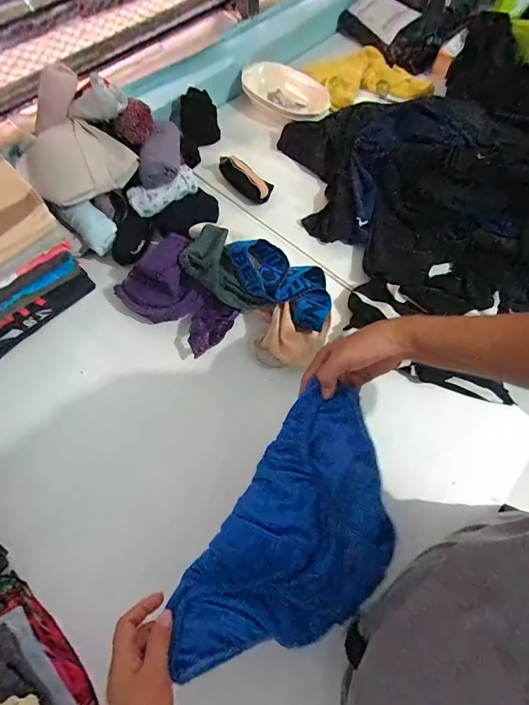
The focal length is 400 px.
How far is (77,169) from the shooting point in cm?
53.8

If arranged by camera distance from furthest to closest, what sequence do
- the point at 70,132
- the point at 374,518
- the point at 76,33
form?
the point at 76,33 → the point at 70,132 → the point at 374,518

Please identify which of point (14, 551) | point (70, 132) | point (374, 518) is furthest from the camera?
point (70, 132)

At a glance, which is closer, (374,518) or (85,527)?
(374,518)

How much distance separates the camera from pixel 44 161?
0.54m

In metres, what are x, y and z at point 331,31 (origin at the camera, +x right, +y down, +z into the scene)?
(0.152, -0.723, 0.894)

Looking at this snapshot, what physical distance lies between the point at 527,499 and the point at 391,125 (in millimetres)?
615

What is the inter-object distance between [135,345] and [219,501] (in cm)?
24.6

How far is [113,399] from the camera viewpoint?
53.9cm

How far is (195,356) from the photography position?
1.817 feet

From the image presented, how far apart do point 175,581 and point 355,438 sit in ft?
0.94

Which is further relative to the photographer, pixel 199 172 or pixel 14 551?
pixel 199 172

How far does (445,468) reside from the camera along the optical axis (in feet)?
2.00

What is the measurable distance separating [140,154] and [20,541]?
1.730 feet

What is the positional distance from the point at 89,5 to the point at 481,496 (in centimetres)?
99.0

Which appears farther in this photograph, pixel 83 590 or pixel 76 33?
pixel 76 33

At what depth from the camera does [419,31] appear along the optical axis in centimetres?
81.7

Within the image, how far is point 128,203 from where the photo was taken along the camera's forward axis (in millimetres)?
613

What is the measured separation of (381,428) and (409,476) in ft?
0.28

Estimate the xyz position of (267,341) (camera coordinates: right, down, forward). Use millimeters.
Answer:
(4, -15, 560)

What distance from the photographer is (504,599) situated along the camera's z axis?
236mm

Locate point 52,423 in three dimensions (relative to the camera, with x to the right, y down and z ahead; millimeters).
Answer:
(-276, 92, 517)

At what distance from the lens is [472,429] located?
58.9 centimetres
